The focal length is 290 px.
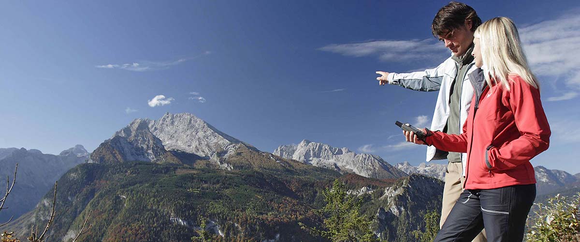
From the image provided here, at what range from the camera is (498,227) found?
2393 mm

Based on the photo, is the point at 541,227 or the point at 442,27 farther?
the point at 541,227

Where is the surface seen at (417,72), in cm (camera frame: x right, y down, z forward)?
(181, -69, 417)

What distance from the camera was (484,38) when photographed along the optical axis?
103 inches

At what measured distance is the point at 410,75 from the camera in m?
4.19

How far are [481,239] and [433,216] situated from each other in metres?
33.7

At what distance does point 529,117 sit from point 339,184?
76.1 ft

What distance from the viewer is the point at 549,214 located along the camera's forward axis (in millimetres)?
4699

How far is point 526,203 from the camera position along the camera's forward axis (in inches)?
92.2

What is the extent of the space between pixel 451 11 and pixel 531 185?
2.04m

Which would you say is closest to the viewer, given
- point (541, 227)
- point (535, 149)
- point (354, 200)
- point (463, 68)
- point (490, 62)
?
point (535, 149)

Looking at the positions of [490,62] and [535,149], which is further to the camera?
[490,62]

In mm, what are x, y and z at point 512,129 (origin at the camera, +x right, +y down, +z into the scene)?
(1827, 69, 2420)

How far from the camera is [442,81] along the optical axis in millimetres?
3729

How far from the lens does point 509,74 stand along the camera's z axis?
241cm

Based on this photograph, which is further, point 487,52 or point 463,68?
point 463,68

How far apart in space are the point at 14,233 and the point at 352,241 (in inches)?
839

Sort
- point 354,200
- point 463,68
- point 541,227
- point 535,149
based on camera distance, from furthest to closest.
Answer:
point 354,200 → point 541,227 → point 463,68 → point 535,149

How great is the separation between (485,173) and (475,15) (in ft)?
6.27

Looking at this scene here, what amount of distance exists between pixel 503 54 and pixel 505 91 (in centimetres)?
33

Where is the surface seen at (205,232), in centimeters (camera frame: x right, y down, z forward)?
(-1034, 1352, 3594)

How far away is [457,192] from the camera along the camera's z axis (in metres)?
3.32

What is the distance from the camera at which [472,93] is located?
301cm
